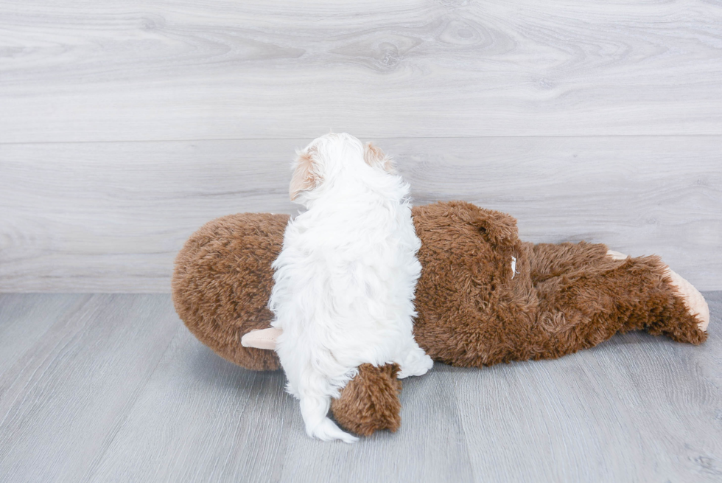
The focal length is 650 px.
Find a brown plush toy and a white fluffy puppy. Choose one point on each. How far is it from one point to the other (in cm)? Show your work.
Brown plush toy: pixel (452, 297), depth ≈ 66.9 cm
White fluffy puppy: pixel (344, 275), depth ≈ 60.4 cm
Gap across the image ≈ 11.2 cm
Depth gap = 66.9 − 60.4 = 6.5 cm
Distance = √(gap across the image² + depth gap²) = √(11.2² + 6.5²) = 12.9 cm
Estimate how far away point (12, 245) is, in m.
0.868
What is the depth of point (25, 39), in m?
0.763
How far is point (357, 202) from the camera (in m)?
0.620
